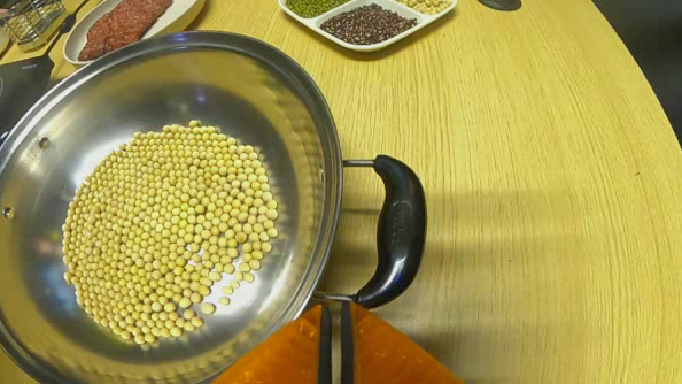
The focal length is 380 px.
Operator: Say whether the spot at 435,137 is located less than 10 centimeters from the camera that shot this.
Robot: no
Operator: If I drew a straight line from the spot at 435,137 to the spot at 201,330, how long would it be? Answer in centimetres. Digits only.
Robot: 21.2
Operator: Tell me the distance from the viewpoint to the spot at 548,83. Answer in centimetres. Digits only.
Robot: 27.1
Operator: The spot at 200,50 nearer to the lens than the spot at 402,99?
Robot: yes
Operator: Tell me if the spot at 479,193 is beyond 30 centimeters from the camera.
Robot: no
Operator: Am I right that the spot at 201,330 is closer to the camera than the spot at 209,174, or not?
Robot: yes
Operator: how far away is the spot at 479,193 from the spot at 200,50
Answer in centimetres. Digits only.
Robot: 22.4
